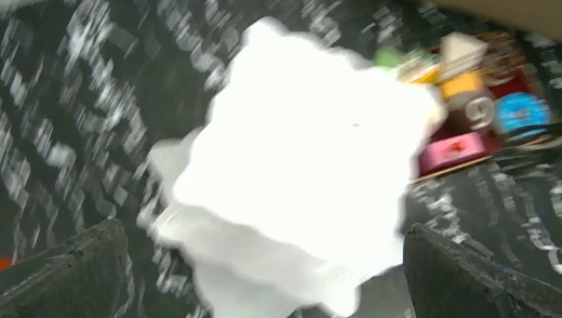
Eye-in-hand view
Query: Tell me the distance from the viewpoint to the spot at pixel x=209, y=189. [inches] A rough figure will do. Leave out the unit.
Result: 12
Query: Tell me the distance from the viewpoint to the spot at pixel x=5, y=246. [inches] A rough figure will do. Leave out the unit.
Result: 21
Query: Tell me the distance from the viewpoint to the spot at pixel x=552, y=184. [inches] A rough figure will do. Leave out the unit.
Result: 25
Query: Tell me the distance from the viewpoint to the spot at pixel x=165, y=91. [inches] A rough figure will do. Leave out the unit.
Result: 24
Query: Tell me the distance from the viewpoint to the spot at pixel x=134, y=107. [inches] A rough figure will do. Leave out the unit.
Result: 24
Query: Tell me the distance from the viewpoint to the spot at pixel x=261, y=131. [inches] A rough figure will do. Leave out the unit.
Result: 13
